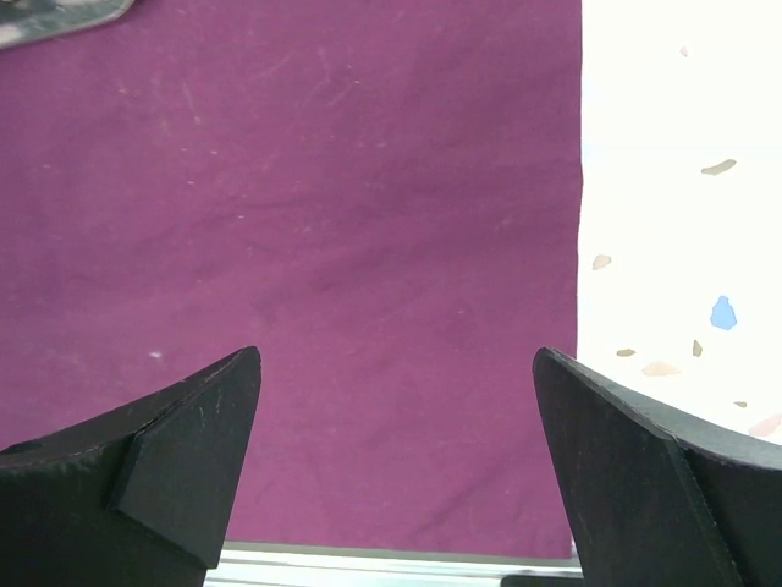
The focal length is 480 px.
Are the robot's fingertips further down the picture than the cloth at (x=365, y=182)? Yes
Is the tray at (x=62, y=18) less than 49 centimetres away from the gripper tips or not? Yes
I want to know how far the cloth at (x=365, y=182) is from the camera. ~24.6 centimetres
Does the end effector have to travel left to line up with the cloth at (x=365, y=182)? Yes
